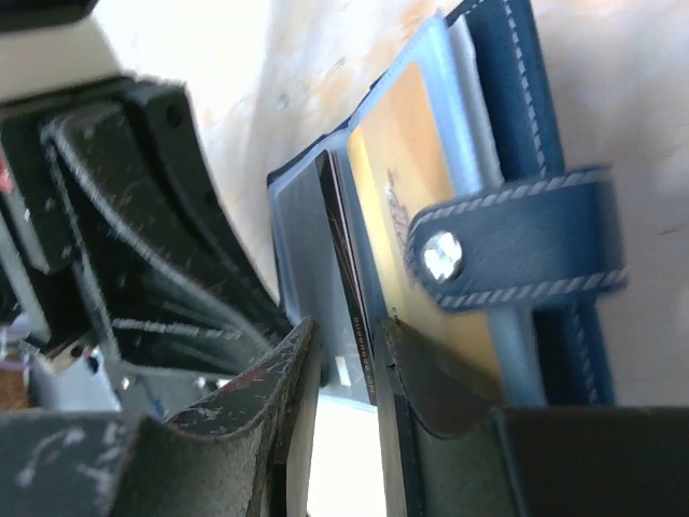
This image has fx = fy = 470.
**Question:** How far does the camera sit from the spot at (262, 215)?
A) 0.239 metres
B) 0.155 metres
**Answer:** A

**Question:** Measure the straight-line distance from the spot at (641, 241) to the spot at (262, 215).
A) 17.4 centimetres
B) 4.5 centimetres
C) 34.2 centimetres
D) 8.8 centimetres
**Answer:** A

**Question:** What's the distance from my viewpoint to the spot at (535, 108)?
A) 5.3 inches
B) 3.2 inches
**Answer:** B

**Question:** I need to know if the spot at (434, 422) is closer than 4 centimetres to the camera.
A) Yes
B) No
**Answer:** B

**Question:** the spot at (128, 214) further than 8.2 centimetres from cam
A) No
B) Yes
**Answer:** B

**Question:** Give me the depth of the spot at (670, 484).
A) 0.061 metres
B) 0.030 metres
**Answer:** B

